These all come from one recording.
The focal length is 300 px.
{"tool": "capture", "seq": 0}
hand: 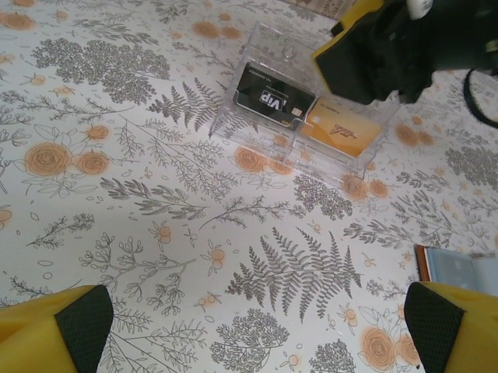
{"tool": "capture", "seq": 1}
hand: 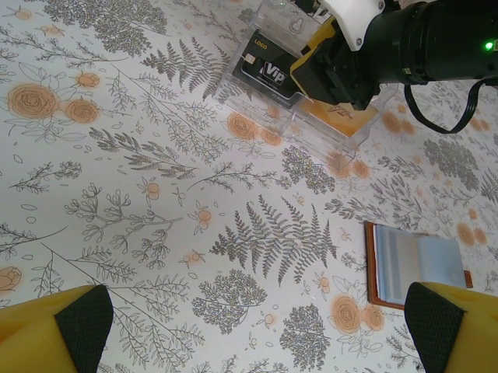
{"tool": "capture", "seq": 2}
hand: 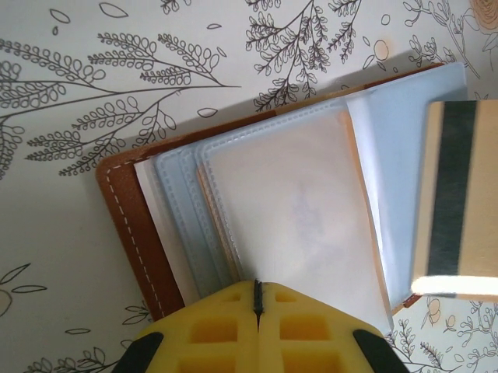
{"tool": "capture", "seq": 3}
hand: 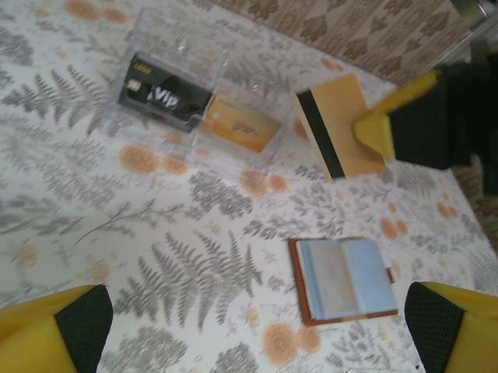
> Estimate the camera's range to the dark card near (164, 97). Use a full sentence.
In camera coordinates, the dark card near (164, 97) has a depth of 33.1 cm.
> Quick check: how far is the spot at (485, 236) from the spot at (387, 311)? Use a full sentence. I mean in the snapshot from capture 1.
The distance of the spot at (485, 236) from the spot at (387, 311) is about 28.5 cm.
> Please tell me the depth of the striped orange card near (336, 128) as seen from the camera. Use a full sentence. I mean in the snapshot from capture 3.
The camera sees the striped orange card near (336, 128) at a depth of 24.5 cm.
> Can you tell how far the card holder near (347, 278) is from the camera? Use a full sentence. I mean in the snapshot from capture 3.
The photo places the card holder near (347, 278) at a depth of 38.9 cm.
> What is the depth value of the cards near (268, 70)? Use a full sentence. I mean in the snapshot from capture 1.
The camera is separated from the cards near (268, 70) by 36.0 cm.
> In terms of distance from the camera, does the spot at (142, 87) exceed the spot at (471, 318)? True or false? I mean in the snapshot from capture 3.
True
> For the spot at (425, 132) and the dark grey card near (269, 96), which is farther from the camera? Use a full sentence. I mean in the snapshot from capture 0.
Looking at the spot at (425, 132) and the dark grey card near (269, 96), the one further back is the spot at (425, 132).
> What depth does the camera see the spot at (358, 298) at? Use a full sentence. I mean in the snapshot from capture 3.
Looking through the camera, the spot at (358, 298) is about 38.3 cm away.
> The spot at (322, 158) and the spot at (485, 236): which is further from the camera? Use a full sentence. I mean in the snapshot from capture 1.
Of the spot at (322, 158) and the spot at (485, 236), the one farther from the camera is the spot at (485, 236).
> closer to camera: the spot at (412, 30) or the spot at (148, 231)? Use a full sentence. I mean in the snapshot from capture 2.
In the depth comparison of the spot at (412, 30) and the spot at (148, 231), the closer one is the spot at (148, 231).
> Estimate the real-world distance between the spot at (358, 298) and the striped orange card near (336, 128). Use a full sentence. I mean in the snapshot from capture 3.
In the real scene, the spot at (358, 298) and the striped orange card near (336, 128) are separated by 24.3 cm, point to point.
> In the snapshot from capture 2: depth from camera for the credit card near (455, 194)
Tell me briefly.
The credit card near (455, 194) sits 12.4 cm from the camera.
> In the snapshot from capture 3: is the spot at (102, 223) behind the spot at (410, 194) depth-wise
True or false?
False
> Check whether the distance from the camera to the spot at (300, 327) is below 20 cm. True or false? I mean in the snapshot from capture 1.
False
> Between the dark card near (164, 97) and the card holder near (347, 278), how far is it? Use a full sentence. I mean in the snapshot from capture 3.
The card holder near (347, 278) and the dark card near (164, 97) are 31.3 cm apart.
